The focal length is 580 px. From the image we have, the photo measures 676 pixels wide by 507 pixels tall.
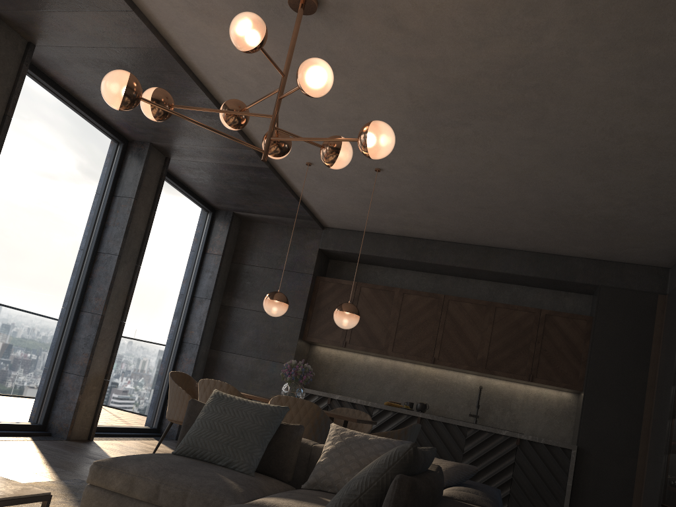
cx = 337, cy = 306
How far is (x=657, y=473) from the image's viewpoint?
5.54 meters

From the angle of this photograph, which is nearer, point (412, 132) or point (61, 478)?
point (61, 478)

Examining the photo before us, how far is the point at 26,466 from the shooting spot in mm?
3975

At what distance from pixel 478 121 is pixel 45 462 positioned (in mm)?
4014

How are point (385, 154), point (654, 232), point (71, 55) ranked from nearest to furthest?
point (385, 154), point (71, 55), point (654, 232)

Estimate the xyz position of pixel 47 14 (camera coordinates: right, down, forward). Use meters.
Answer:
(-1.98, -2.00, 3.98)

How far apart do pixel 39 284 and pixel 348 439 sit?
135 inches

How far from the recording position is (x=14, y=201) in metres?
4.82

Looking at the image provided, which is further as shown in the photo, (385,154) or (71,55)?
(71,55)

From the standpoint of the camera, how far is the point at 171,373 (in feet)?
17.7

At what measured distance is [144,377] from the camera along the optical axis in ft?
22.6

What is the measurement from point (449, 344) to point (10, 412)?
4.64 meters

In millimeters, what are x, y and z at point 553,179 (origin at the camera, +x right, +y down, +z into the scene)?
(1818, -1072, 4918)

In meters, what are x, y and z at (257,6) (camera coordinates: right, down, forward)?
(-0.49, -1.80, 3.50)

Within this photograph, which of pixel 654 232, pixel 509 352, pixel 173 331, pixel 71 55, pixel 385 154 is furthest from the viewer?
pixel 173 331

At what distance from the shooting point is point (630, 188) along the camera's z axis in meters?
4.77

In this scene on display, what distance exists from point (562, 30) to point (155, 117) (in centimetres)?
231

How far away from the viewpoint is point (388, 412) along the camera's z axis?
6.82 meters

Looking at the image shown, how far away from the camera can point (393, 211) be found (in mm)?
6518

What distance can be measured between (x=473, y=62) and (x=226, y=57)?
1.73 m

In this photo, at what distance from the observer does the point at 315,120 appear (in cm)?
477

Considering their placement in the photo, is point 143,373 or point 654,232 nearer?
point 654,232

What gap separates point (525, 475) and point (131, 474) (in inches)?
183
